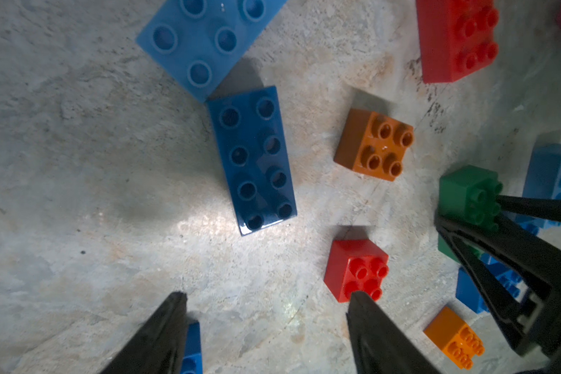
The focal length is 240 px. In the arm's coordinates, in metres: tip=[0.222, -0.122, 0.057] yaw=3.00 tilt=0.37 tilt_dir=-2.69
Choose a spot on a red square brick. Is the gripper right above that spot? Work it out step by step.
Red square brick: pixel (356, 267)
Spot straight below the gripper: (240, 231)
Gap right in the image: about 0.068 m
Gap up in the image: about -0.024 m
Image right, in the arm's axes = (cos(yaw), sin(yaw)) = (cos(3.00), sin(3.00)) = (-0.990, 0.141)
Image up, in the arm's axes = (-sin(yaw), cos(yaw)) = (-0.141, -0.990)
Move = gap right * image right + gap up * image up = 0.068 * (-0.990, 0.141) + (-0.024) * (-0.141, -0.990) = (-0.064, 0.033) m
Target = tip + move = (0.222, -0.122) + (-0.064, 0.033) = (0.158, -0.089) m
Distance to move = sqrt((-0.064)^2 + 0.033^2) = 0.072 m
Lined up (within 0.02 m)? 0.072 >= 0.02, so no
